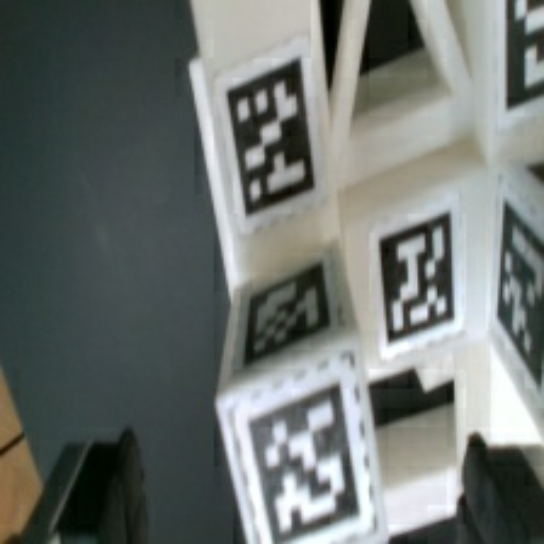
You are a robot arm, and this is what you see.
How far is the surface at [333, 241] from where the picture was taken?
10.5 cm
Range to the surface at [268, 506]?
8.6 cm
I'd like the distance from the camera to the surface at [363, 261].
11.2 cm
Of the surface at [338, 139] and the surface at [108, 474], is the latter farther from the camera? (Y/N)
N
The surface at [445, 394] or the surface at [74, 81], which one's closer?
the surface at [74, 81]
